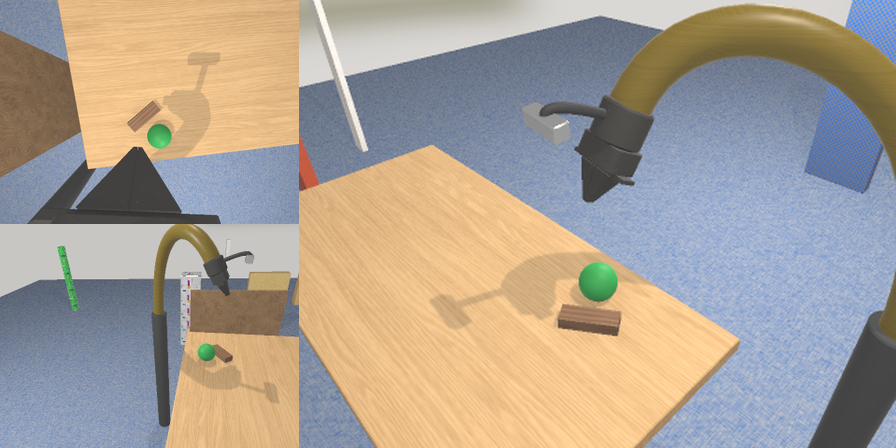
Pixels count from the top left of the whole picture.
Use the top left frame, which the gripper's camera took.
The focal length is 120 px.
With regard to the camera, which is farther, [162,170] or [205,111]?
[162,170]

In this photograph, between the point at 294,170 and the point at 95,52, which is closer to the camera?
the point at 95,52

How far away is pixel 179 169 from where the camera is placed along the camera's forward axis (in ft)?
4.544

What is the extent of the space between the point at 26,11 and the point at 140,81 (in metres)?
1.566

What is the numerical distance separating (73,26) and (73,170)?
1460 mm

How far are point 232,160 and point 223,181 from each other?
276 mm

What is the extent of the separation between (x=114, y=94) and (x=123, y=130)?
0.371ft

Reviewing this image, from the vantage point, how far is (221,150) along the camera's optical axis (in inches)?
15.98

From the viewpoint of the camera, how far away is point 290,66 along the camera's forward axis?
38.4cm

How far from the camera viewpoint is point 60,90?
76.9cm

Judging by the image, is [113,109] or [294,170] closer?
[113,109]

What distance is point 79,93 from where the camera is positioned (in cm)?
35.8

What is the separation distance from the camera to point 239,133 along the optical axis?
402 mm

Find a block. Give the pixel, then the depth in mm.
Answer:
(143, 116), 354 mm

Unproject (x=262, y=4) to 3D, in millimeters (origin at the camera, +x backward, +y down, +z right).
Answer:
(-356, -311, 329)

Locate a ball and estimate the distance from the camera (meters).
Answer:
[159, 136], 0.317 meters

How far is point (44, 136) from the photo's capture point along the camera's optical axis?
60.5cm

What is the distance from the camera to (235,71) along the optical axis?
376 mm

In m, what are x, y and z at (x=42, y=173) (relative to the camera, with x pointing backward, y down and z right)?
(-1.299, 0.664, -1.164)
